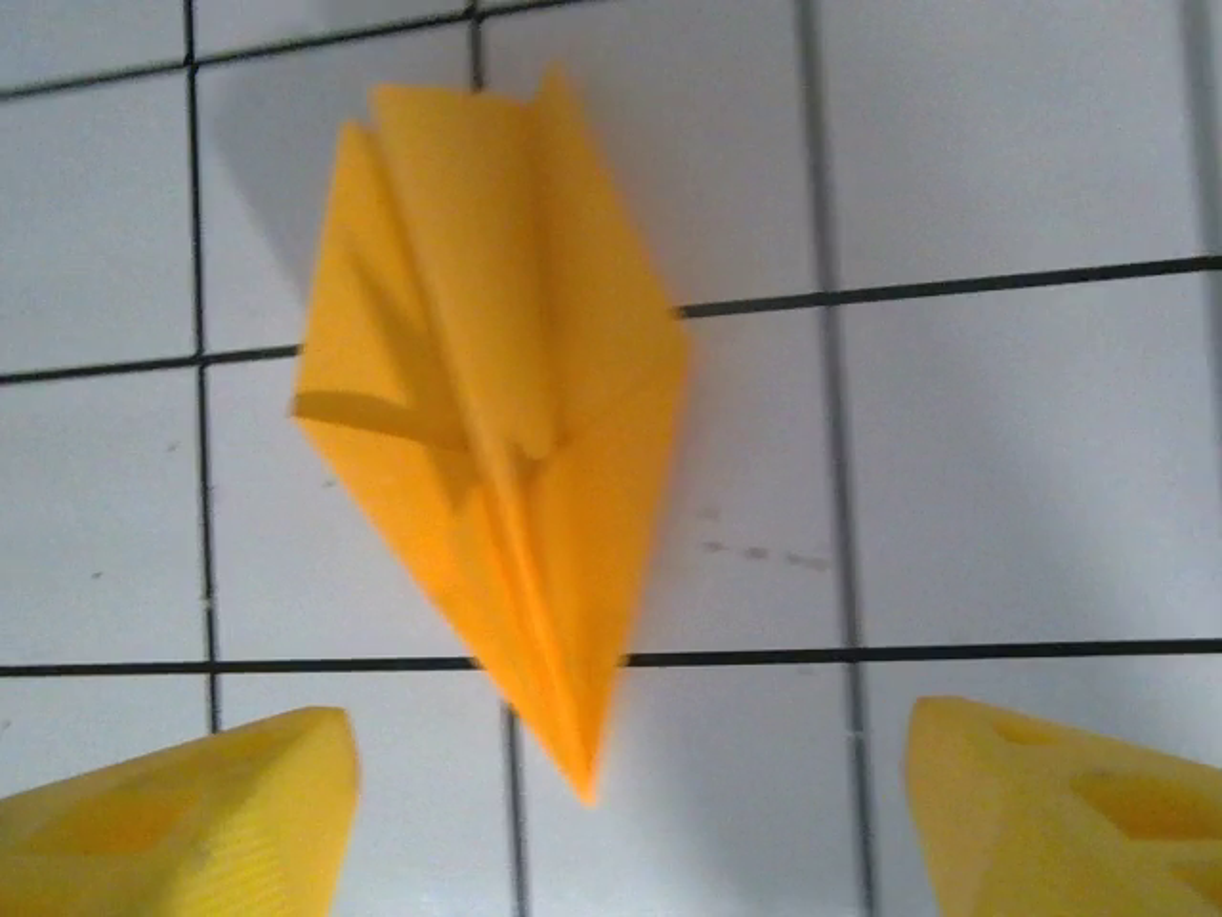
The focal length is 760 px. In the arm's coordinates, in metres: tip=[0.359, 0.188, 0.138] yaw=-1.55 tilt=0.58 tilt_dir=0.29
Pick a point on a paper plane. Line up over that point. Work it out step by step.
Paper plane: pixel (497, 440)
Where the gripper would land: (699, 624)
Offset right in the image ≈ -0.050 m
Offset up in the image ≈ 0.052 m
Image right, in the arm's axes = (cos(yaw), sin(yaw)) = (cos(-1.55), sin(-1.55)) = (0.021, -1.000)
Image up, in the arm's axes = (-sin(yaw), cos(yaw)) = (1.000, 0.021)
Move = offset right × image right + offset up × image up = -0.050 × (0.021, -1.000) + 0.052 × (1.000, 0.021) = (0.051, 0.051) m
Goal = tip + move = (0.359, 0.188) + (0.051, 0.051) = (0.410, 0.239) m
Distance to move = √(0.051² + 0.051²) = 0.072 m
Lined up before moving (within 0.02 m)? 0.072 ≥ 0.02, so no
